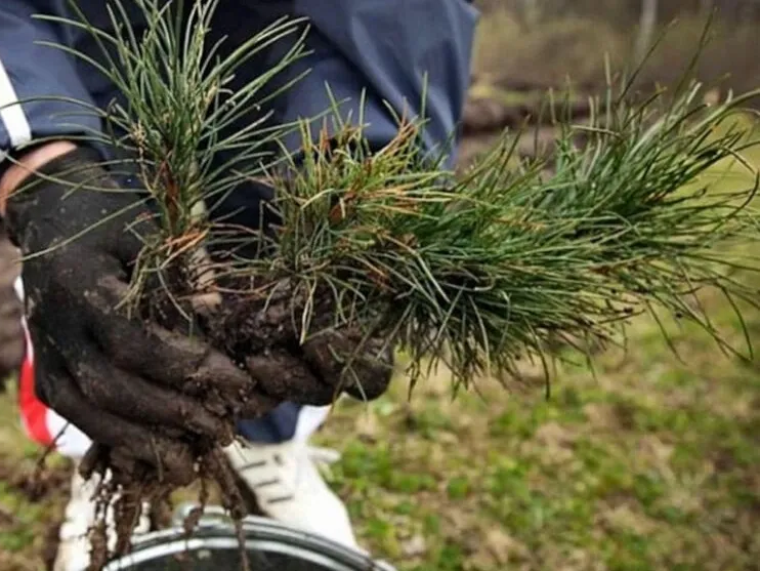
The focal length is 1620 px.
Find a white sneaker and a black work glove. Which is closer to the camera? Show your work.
White sneaker: pixel (293, 489), depth ≈ 124.7 cm
Black work glove: pixel (97, 335), depth ≈ 93.4 cm
Compare the depths: 93.4 < 124.7
Closer to the camera: black work glove
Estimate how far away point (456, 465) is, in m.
1.43
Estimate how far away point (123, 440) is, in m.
0.96
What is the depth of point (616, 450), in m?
1.48
